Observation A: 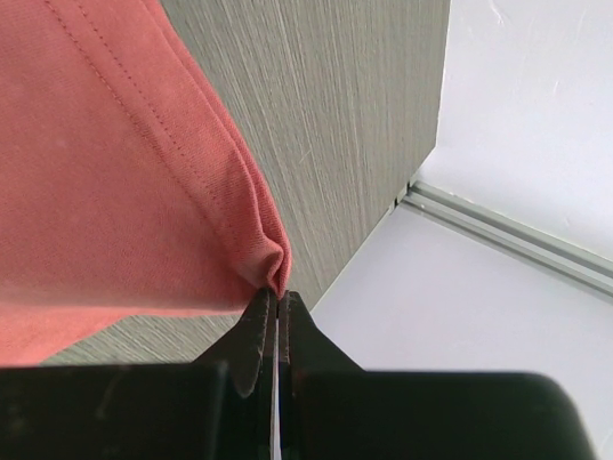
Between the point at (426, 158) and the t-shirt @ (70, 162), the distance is 43 centimeters.
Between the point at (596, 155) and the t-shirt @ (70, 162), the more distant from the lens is the point at (596, 155).
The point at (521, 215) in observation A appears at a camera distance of 52 centimeters.
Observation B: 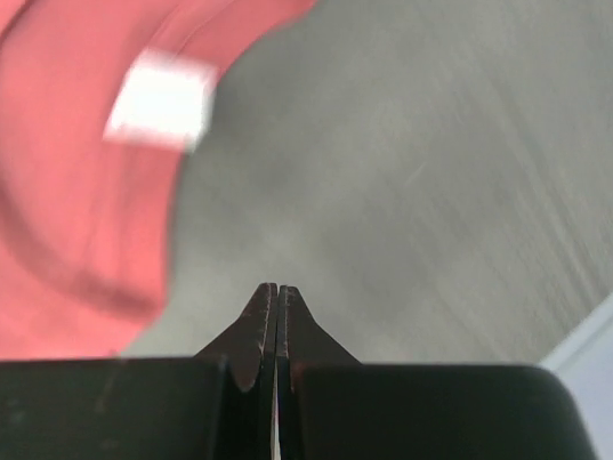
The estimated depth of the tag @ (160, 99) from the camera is 18 centimeters.
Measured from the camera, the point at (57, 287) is 18 centimeters away.
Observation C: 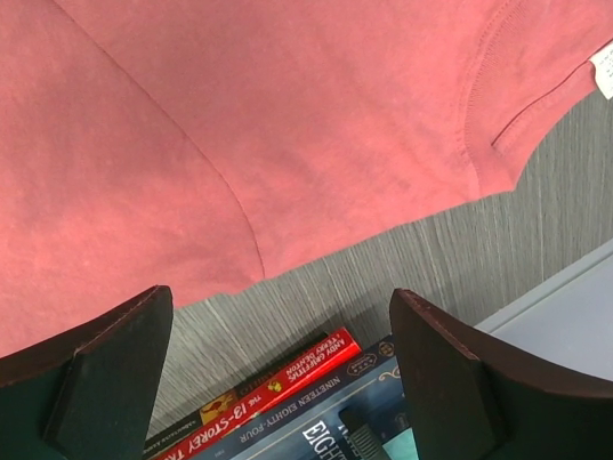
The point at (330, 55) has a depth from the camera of 20 centimeters.
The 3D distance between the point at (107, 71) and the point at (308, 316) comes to 18 centimeters.
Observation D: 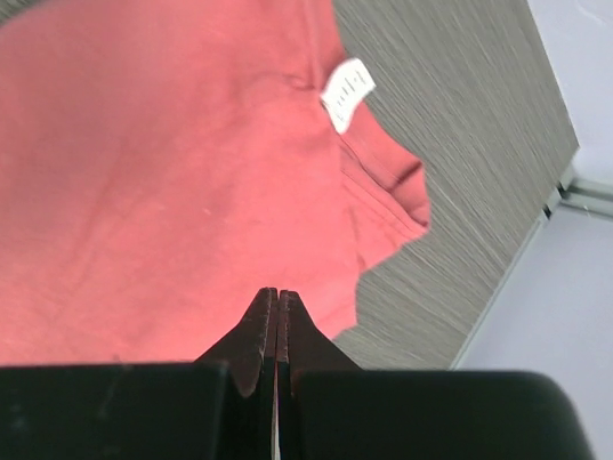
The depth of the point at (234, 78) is 21 centimeters.
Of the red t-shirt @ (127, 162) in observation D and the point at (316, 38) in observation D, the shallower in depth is the red t-shirt @ (127, 162) in observation D.
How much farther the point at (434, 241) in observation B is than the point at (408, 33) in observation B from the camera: 4 centimeters.
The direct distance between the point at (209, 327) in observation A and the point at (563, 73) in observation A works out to 34 centimeters.
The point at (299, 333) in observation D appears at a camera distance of 10 centimeters.
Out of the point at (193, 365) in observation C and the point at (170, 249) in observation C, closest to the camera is the point at (170, 249) in observation C.
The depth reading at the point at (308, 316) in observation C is 28 centimeters.
